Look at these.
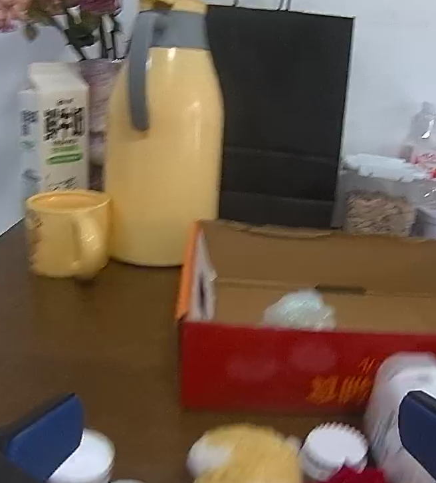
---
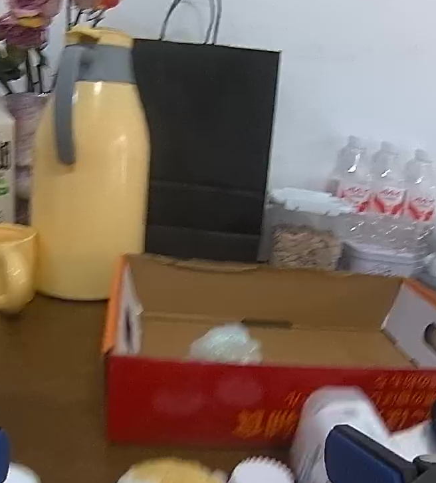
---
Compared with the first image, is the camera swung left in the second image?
no

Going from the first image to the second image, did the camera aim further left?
no

